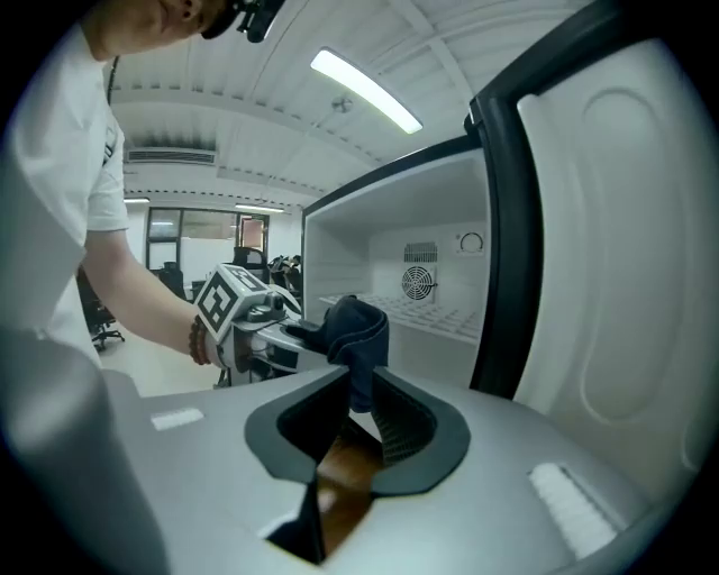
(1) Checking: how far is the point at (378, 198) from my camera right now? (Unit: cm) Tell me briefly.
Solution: From the viewpoint of this photo, the point at (378, 198) is 25.4 cm away.
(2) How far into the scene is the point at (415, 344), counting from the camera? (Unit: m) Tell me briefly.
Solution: Looking through the camera, the point at (415, 344) is about 0.405 m away.
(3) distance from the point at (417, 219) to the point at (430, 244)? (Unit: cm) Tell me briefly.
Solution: Measured in 3D, the distance from the point at (417, 219) to the point at (430, 244) is 7.2 cm.
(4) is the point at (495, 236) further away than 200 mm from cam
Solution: no
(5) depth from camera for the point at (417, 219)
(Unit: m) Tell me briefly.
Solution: From where the picture was taken, the point at (417, 219) is about 0.344 m away.
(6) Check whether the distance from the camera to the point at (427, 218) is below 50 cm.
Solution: yes
